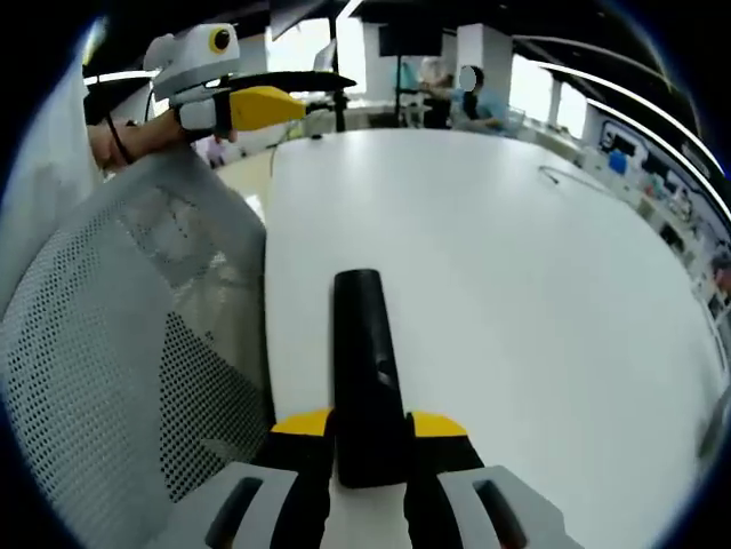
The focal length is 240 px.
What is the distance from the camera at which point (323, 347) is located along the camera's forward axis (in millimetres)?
163

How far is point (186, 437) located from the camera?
0.320 feet

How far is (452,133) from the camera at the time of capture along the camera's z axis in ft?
2.203

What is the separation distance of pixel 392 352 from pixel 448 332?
0.055 meters

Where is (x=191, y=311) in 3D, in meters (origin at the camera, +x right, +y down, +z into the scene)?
(-0.127, 0.012, 0.142)

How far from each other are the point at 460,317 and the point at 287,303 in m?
0.137

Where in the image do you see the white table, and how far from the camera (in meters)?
[524, 287], 0.193 meters

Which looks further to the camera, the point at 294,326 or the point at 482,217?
the point at 482,217

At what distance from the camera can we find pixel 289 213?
286 millimetres

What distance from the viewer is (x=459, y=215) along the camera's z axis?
273 mm

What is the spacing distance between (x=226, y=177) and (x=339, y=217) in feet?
11.712

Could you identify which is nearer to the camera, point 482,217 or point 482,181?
point 482,217

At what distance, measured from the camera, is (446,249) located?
22.8 cm

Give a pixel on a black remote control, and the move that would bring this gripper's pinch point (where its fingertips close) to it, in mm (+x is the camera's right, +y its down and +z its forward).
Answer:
(366, 356), offset (-12, -22, 1)

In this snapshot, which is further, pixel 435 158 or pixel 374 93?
pixel 374 93

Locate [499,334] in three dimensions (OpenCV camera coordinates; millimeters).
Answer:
(101, 30, 163)

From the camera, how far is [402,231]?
25.0 centimetres

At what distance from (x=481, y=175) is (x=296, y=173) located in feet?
1.122

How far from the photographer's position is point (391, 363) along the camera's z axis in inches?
5.07
